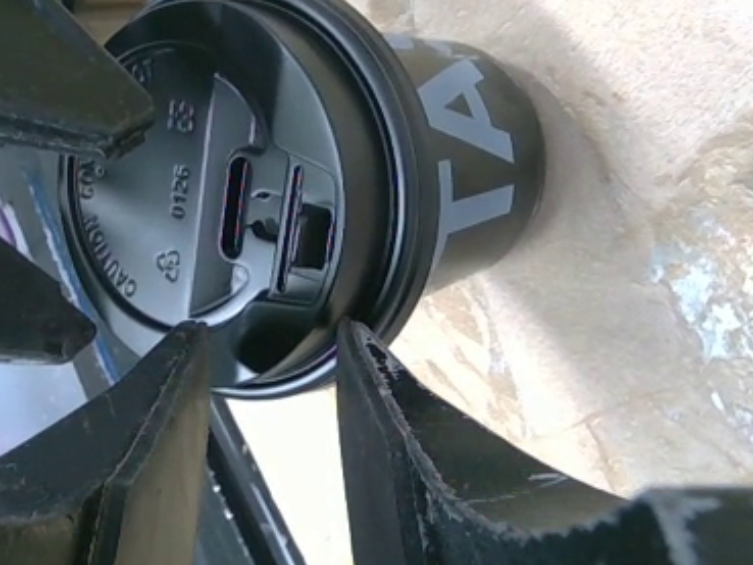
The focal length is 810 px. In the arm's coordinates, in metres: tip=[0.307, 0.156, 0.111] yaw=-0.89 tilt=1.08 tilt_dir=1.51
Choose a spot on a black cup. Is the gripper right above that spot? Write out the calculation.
Black cup: at (331, 168)
Spot straight below the gripper: (285, 333)
Gap right in the image ≈ 0.006 m
Gap up in the image ≈ 0.031 m
Image right, in the arm's axes = (cos(yaw), sin(yaw)) = (cos(-0.89), sin(-0.89)) = (0.629, -0.777)
Image up, in the arm's axes = (-sin(yaw), cos(yaw)) = (0.777, 0.629)
Move = gap right × image right + gap up × image up = 0.006 × (0.629, -0.777) + 0.031 × (0.777, 0.629) = (0.028, 0.015) m
Goal = tip + move = (0.307, 0.156) + (0.028, 0.015) = (0.335, 0.171) m
Length of the move = √(0.028² + 0.015²) = 0.032 m
Lined up (within 0.02 m)? 0.032 ≥ 0.02, so no
